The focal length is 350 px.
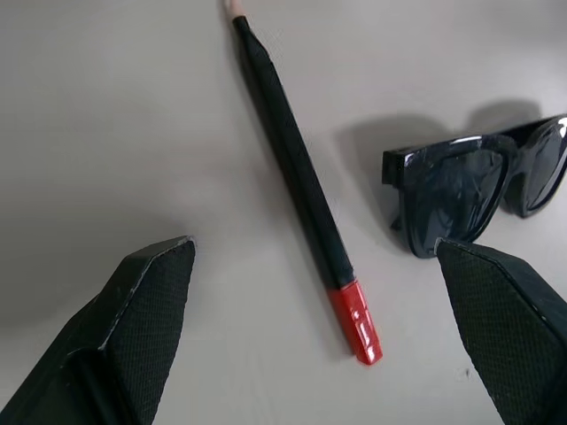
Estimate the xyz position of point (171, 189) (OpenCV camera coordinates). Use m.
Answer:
(-0.035, -0.009, 0.110)

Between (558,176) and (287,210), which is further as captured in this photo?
(558,176)

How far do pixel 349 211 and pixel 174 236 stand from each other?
0.069 m

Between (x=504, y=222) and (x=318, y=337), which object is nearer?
(x=318, y=337)

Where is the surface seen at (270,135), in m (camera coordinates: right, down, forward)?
(-0.004, -0.030, 0.127)

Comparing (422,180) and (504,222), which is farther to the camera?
(504,222)

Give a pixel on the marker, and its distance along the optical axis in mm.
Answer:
[296,181], 128 mm

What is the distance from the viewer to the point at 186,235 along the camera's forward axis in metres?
0.111

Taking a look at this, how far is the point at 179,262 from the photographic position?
9.1cm

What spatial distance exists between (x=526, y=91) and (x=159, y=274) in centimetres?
23.4

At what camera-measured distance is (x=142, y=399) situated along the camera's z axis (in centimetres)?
6.7

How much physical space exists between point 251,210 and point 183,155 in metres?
0.029

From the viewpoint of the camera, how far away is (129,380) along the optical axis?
6.3 centimetres

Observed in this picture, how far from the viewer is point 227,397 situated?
11.4 centimetres

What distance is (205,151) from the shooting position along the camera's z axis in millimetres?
116

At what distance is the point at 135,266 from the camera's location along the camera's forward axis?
7.4cm

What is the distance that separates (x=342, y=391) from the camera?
0.450ft

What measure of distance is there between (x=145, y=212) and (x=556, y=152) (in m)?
0.208
